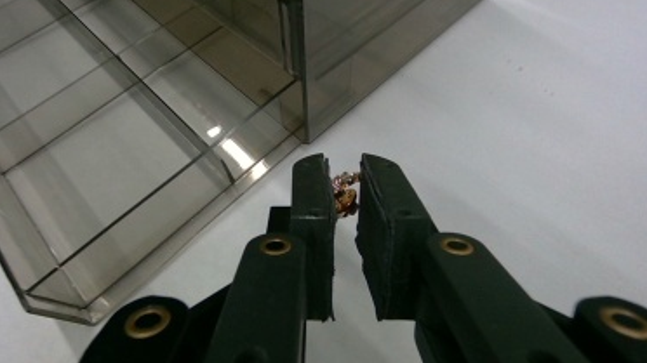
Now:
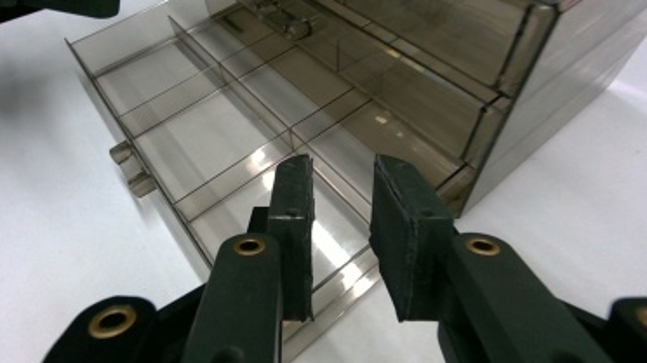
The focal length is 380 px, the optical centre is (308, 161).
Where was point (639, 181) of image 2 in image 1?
[506, 91]
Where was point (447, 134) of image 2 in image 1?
[266, 40]
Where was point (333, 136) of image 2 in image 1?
[183, 65]
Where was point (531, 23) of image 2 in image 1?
out of view
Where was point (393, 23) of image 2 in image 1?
out of view
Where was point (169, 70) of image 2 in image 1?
out of view
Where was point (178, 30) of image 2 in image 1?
out of view
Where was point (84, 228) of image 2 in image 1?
out of view
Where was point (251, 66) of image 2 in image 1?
out of view
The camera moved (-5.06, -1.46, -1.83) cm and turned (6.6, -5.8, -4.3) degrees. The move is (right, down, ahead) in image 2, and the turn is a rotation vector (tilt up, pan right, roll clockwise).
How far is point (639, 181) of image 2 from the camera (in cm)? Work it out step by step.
In image 1: (506, 91)
Lens distortion: small
Corrected for the turn = (506, 91) rotated by (-6.6, 5.8, 4.3) degrees = (558, 150)
Disparity in x = 558 - 639 = -81 px
Pixels from centre = 558 - 308 = 250 px
Depth = (focal length · move right - pixels from centre · move ahead) / disparity = (380 · (-5.06) - 250 · (-1.83)) / (-81) = (-1922.8 - (-457.5)) / (-81) = -1465.3 / (-81) = 18.1 cm
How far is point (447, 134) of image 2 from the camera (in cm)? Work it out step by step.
In image 1: (266, 40)
Lens distortion: small
Corrected for the turn = (266, 40) rotated by (-6.6, 5.8, 4.3) degrees = (313, 86)
Disparity in x = 313 - 447 = -134 px
Pixels from centre = 313 - 308 = 5 px
Depth = (focal length · move right - pixels from centre · move ahead) / disparity = (380 · (-5.06) - 5 · (-1.83)) / (-134) = (-1922.8 - (-9.15)) / (-134) = -1913.65 / (-134) = 14.3 cm
